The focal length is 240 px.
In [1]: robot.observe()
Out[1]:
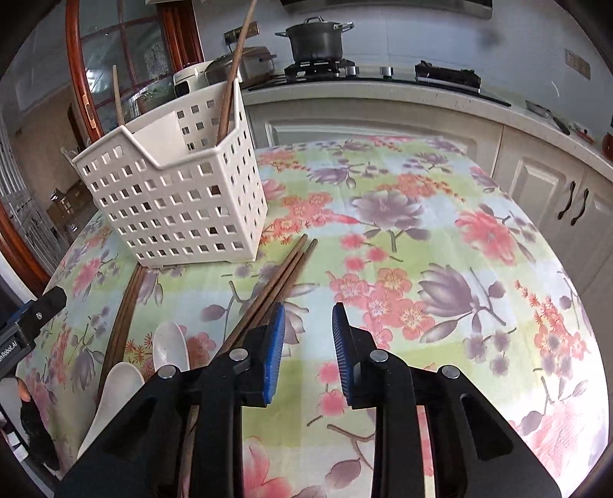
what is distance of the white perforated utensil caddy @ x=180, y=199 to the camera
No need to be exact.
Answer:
Around 16 cm.
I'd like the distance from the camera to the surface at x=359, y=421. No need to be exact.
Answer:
Looks like 11 cm.
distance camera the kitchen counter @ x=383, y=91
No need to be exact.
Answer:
I'd estimate 43 cm.
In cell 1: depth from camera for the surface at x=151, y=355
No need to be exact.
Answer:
Approximately 15 cm.
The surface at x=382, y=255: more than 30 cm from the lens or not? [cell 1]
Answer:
No
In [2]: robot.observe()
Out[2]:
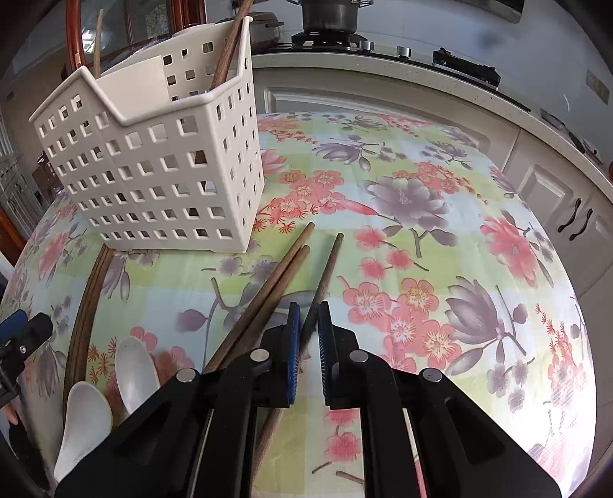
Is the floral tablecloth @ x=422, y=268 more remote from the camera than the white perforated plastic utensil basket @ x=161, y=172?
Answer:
Yes
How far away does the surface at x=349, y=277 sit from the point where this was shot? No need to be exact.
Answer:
About 15 cm.
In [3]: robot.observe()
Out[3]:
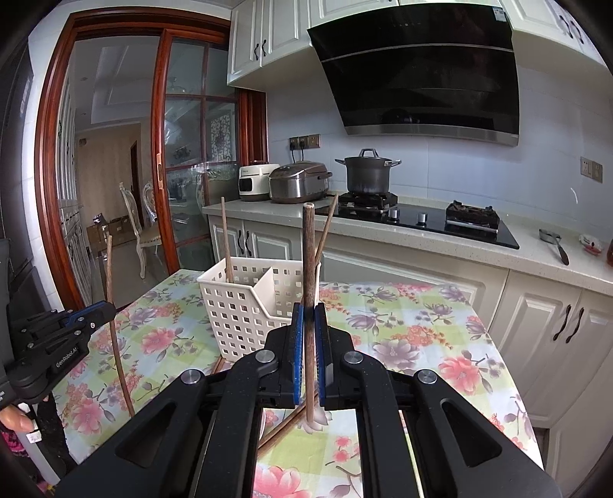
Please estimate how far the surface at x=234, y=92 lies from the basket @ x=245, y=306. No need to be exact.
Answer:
I get 182 cm.
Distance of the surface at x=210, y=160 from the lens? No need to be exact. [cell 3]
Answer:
149 cm from the camera.
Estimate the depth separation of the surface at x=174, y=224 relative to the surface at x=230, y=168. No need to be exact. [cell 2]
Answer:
2 cm farther.
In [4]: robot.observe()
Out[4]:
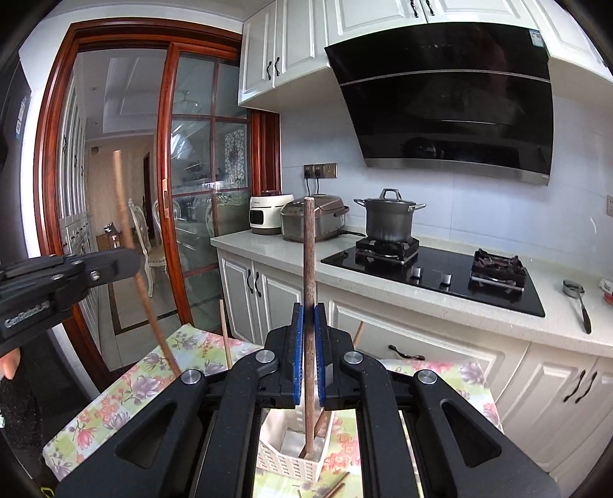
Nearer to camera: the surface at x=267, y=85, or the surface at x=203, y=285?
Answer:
It looks like the surface at x=267, y=85 is nearer.
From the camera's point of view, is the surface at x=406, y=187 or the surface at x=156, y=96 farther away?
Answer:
That's the surface at x=156, y=96.
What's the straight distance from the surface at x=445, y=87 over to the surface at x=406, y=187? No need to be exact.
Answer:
roughly 56 cm
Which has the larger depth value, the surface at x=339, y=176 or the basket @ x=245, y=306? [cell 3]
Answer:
The surface at x=339, y=176 sits farther back.
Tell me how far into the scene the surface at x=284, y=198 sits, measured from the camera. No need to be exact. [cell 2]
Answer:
20 cm.
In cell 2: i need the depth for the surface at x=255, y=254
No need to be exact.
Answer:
Estimated at 16 cm.
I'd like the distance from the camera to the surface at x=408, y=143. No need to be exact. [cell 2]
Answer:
28 cm.
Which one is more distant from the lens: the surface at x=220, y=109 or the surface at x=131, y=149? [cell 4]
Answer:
The farther one is the surface at x=131, y=149.
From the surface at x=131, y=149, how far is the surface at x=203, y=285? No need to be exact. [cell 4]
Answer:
459 cm
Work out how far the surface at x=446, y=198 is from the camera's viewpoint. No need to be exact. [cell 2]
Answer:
The surface at x=446, y=198 sits about 20 cm away.
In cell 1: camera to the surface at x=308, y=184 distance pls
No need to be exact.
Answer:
I'd say 30 cm.
